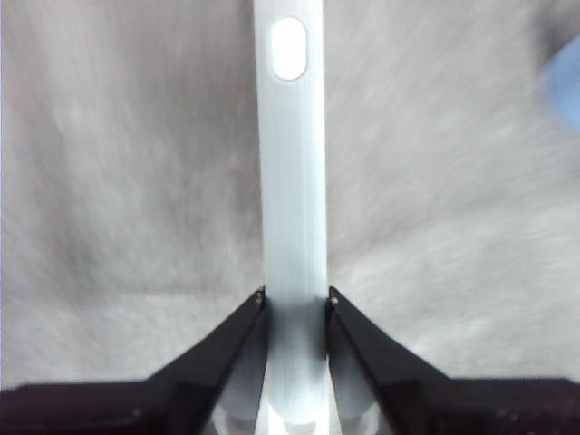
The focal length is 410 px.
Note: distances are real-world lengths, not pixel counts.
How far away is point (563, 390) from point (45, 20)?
277 mm

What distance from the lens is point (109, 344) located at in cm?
21.2

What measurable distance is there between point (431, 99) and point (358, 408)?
0.22 meters

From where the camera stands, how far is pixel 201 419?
6.9 cm

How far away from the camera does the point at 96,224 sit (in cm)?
21.8

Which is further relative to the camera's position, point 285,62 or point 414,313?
point 414,313

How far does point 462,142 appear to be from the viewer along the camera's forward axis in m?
0.26

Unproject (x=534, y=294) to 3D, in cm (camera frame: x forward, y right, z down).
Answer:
(25.7, 14.7, 4.7)

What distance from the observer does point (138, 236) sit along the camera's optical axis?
0.725ft

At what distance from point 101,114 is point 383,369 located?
0.686ft

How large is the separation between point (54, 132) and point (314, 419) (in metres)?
0.20

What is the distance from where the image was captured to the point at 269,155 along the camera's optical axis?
112mm

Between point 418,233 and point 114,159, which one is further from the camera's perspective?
point 418,233

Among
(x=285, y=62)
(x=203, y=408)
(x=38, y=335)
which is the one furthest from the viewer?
(x=38, y=335)

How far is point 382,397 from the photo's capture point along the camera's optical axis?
0.244ft

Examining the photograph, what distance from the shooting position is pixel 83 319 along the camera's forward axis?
0.21 meters

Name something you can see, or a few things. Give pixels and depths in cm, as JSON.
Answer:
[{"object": "handle", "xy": [293, 182], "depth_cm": 11.2}]

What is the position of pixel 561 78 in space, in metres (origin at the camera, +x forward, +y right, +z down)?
(0.260, 0.167, -0.088)
